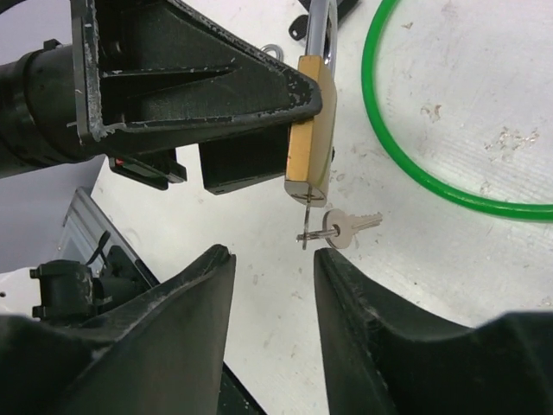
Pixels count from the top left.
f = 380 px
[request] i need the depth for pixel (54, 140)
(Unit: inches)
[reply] approx. 7.2 inches
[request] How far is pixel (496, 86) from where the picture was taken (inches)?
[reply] approx. 12.0 inches
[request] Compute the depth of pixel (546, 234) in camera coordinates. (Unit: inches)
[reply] approx. 10.7 inches
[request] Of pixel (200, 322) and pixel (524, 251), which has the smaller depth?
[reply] pixel (200, 322)
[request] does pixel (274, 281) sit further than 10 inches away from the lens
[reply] yes
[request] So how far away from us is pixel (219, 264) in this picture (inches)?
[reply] approx. 4.6 inches
